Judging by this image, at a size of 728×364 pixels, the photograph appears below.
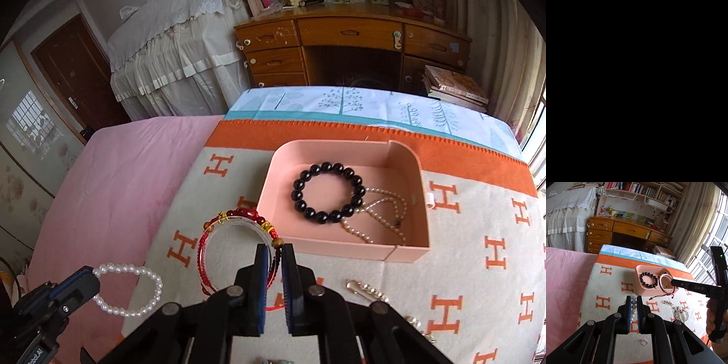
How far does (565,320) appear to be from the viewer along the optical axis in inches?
9.06

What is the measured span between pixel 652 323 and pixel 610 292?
239 millimetres

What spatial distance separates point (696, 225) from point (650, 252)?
72.2cm

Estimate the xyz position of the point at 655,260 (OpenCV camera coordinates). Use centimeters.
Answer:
(11.8, -7.8, 53.8)

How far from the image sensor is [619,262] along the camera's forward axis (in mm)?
411

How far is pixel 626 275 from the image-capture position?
0.361 metres

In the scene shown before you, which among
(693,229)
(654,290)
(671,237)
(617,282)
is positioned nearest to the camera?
(654,290)

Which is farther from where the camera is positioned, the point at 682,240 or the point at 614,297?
the point at 682,240

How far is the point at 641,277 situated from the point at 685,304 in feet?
0.822

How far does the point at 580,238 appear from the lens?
0.977m

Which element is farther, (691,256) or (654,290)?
(691,256)

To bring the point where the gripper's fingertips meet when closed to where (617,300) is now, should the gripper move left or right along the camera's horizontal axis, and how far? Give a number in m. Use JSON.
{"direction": "left", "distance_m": 0.056}

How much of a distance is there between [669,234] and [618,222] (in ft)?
2.620

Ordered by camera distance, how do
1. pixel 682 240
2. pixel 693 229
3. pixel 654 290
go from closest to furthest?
pixel 654 290, pixel 693 229, pixel 682 240

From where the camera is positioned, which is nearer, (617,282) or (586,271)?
(617,282)

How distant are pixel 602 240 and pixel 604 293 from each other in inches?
40.66

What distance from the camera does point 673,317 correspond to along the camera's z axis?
27.9cm

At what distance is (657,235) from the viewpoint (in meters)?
1.075

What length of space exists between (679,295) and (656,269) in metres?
0.176

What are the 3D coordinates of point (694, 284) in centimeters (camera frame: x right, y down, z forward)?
(10.5, 1.9, 13.0)

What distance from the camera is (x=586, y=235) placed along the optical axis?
1.058m

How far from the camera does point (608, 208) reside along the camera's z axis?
110.3cm

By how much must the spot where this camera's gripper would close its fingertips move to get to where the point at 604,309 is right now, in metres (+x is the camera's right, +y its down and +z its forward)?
(-0.089, 0.070, 0.101)

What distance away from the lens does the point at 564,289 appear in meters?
0.326

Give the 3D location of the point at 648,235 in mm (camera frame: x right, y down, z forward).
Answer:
(154, -502, 1079)

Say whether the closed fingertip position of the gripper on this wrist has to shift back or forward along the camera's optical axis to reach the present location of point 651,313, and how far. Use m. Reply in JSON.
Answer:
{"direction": "back", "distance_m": 0.050}

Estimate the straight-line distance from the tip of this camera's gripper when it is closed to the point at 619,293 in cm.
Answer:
17.3
